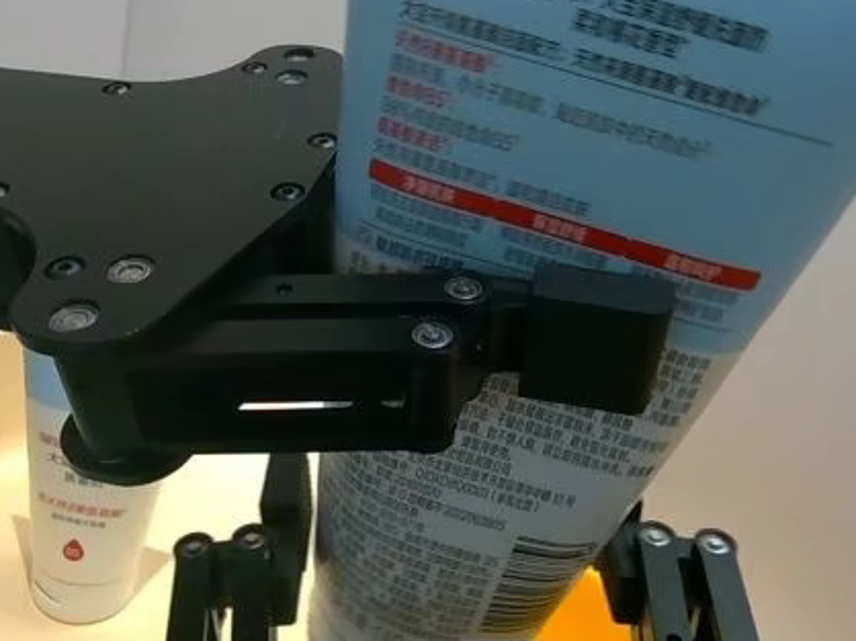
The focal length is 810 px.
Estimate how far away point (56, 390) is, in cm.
32.8
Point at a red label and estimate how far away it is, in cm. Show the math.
Position in the image: (410, 183)
Endpoints: (369, 170), (756, 284)
Size in pixels = √((756 - 369)² + (284 - 170)²) = 403 px
True size ≈ 4.8 cm
Distance = focal length × true size / size in pixels = 810 × 4.8 / 403 = 9.6 cm
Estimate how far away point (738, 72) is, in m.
0.091
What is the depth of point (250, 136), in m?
0.127
